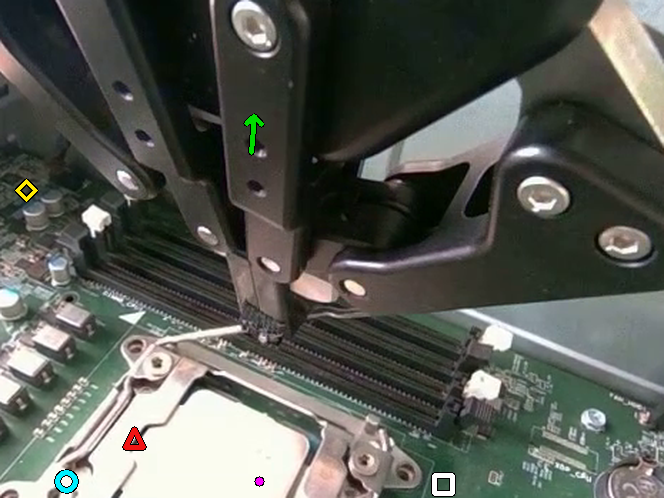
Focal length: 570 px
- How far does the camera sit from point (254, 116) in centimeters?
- 7.7 centimeters
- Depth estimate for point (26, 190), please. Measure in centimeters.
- 22.9 centimeters
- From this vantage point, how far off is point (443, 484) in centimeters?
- 16.5 centimeters
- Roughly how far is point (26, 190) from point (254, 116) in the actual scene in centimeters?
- 19.1 centimeters
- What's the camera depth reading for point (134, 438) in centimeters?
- 15.4 centimeters
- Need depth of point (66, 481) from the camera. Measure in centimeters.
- 14.5 centimeters
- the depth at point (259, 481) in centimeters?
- 14.9 centimeters
